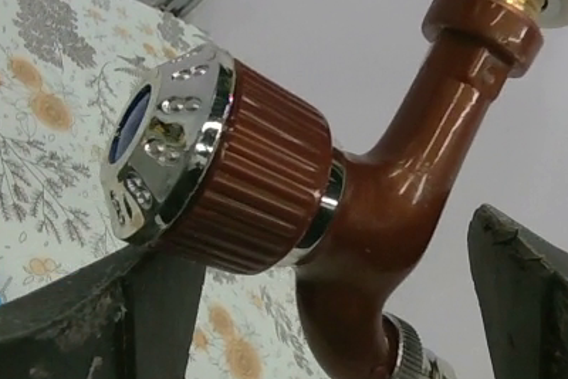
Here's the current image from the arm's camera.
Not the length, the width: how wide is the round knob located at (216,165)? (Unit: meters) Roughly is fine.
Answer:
0.04 m.
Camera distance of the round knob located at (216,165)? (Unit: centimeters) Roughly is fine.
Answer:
9 cm.
